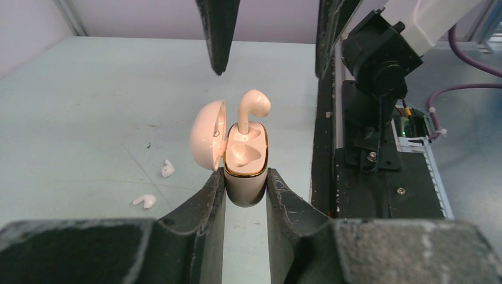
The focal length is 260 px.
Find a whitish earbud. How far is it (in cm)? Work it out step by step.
Pixel: (255, 103)
Edges: (237, 122), (264, 95)
Span in pixels = sqrt((264 - 237)^2 + (122 - 95)^2) = 38 px
True span: about 2.2 cm
Distance = focal length * true span / span in pixels = 260 * 2.2 / 38 = 15.1 cm
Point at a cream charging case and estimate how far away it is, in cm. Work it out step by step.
Pixel: (243, 149)
Edges: (200, 111), (264, 182)
Span in pixels = sqrt((264 - 200)^2 + (182 - 111)^2) = 96 px
True span: about 4.8 cm
Distance = focal length * true span / span in pixels = 260 * 4.8 / 96 = 13.0 cm
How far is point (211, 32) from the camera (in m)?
0.175
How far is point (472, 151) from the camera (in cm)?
34.9
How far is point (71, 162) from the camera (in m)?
0.387
